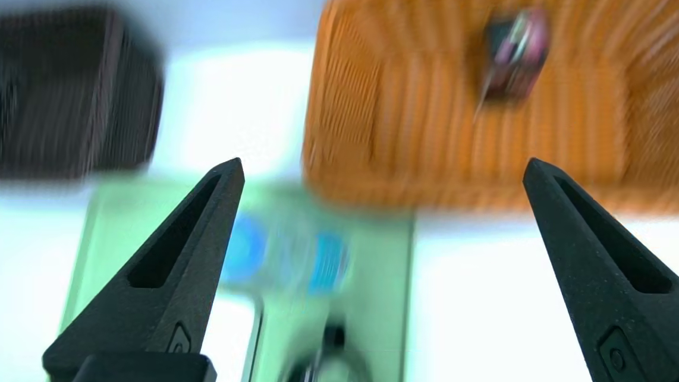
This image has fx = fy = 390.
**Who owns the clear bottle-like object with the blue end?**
I can't tell from the photo who owns it.

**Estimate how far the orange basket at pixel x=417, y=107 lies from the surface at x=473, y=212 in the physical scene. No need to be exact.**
Close to 0.15 m.

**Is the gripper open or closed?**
It is open

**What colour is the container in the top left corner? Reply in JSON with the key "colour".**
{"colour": "black"}

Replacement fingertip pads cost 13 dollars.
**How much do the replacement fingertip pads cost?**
The replacement fingertip pads cost 13 dollars.

